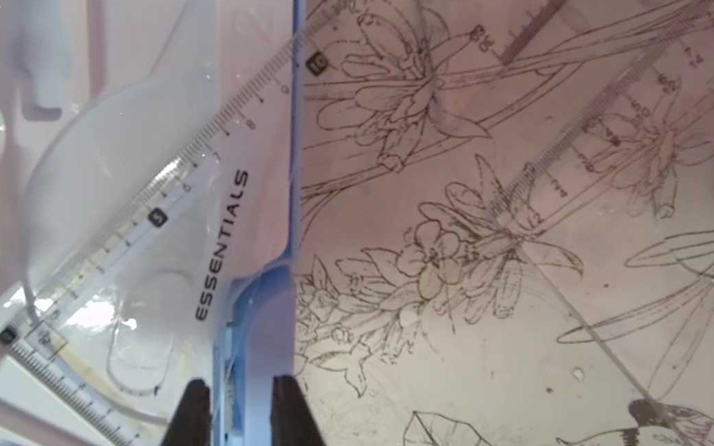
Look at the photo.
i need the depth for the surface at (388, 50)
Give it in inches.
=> 5.0
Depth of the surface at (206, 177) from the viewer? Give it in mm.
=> 109
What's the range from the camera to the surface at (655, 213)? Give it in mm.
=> 169
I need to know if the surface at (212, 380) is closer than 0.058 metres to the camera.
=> No
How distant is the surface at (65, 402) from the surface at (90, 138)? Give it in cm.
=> 6.8
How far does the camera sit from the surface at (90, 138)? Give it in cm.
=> 10.0
